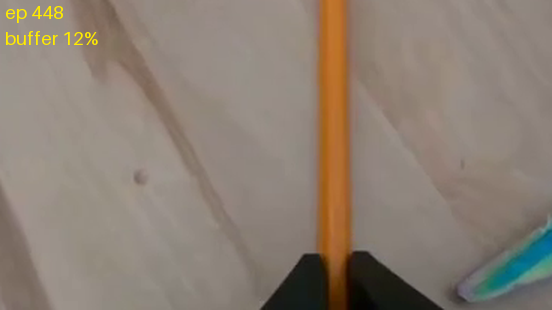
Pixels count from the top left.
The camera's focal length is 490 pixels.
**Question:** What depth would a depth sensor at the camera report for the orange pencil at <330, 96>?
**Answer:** Close to 0.120 metres.

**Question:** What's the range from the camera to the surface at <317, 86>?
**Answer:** It's 0.125 metres away.

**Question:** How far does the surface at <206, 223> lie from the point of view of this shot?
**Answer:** That's 0.115 metres.

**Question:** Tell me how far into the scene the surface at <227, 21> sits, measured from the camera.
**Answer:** Close to 0.135 metres.

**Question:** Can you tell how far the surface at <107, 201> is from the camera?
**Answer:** That's 0.120 metres.

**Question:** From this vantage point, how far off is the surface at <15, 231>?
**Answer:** Looks like 0.119 metres.

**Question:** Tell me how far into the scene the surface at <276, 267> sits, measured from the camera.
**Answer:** I'd estimate 0.110 metres.

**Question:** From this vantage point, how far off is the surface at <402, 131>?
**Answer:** Looks like 0.119 metres.

